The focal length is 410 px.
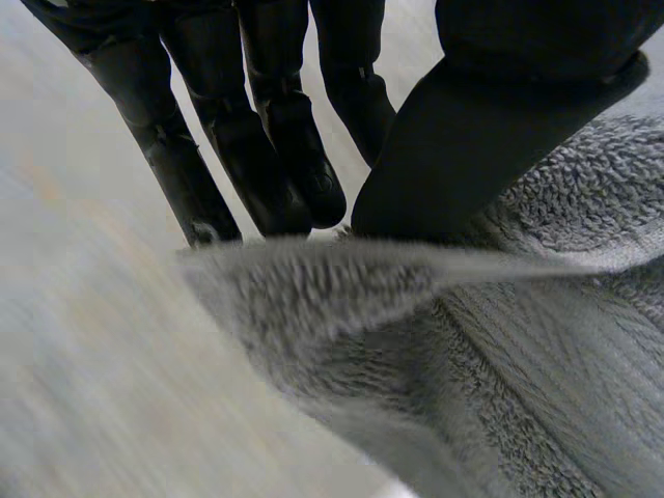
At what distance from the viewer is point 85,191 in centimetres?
51.3

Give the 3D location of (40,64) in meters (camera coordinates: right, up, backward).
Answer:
(-0.377, 0.243, -0.522)

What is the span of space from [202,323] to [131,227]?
15.2cm

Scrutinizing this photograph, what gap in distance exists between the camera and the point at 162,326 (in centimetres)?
51.0

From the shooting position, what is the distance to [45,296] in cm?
48.9

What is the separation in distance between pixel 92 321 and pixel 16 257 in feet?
0.391

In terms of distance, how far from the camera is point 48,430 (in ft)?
1.546

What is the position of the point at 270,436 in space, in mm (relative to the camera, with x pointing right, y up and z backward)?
(-80, -235, -517)

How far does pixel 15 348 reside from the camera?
47.6 centimetres

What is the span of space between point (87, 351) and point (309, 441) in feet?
0.975

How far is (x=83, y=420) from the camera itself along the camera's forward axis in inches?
18.87

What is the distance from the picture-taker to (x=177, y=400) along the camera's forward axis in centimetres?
50.2

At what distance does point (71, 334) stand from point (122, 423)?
125 mm

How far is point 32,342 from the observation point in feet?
1.575

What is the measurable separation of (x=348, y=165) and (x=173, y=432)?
0.419 metres

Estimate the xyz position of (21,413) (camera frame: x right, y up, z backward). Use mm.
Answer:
(-362, -187, -468)

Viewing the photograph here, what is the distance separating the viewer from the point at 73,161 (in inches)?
20.26

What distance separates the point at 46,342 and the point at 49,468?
0.470 feet
